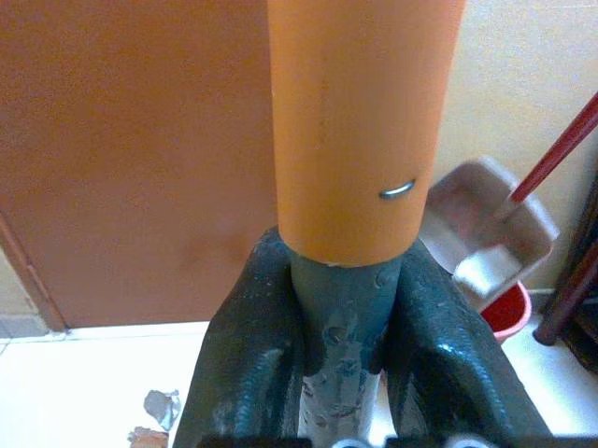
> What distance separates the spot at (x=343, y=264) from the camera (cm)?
6.1
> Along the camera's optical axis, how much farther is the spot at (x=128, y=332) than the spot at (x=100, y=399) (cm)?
14.5
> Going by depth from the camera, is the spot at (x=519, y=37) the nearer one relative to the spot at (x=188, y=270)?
Yes
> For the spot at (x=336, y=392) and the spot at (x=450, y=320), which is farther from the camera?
spot at (x=336, y=392)
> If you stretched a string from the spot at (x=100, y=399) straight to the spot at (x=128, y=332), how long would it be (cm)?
18.2
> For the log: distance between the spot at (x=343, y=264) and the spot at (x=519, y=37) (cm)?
78.9
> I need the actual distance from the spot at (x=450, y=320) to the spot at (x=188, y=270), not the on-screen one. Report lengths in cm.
92.5
